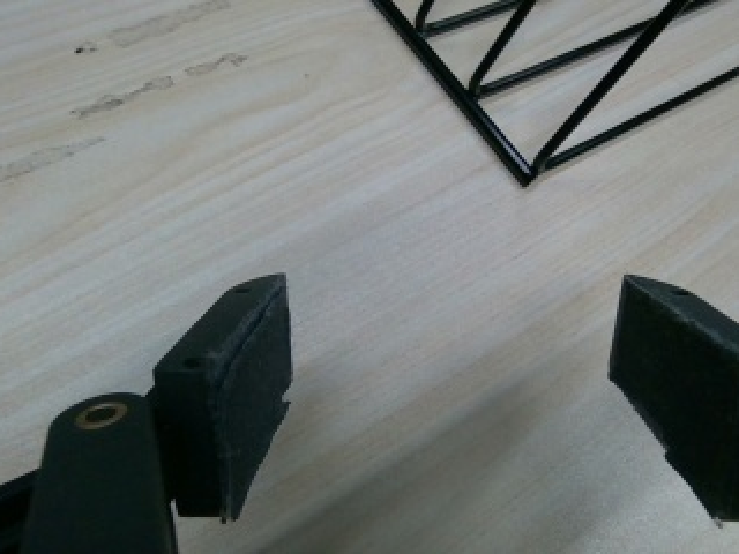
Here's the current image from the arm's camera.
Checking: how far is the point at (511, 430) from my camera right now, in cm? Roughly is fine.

12

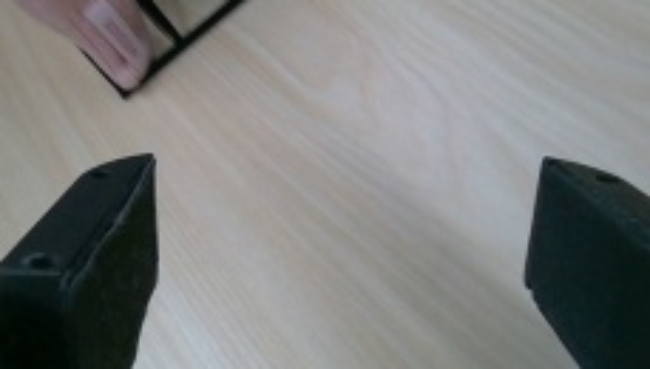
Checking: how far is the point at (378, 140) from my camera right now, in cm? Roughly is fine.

22

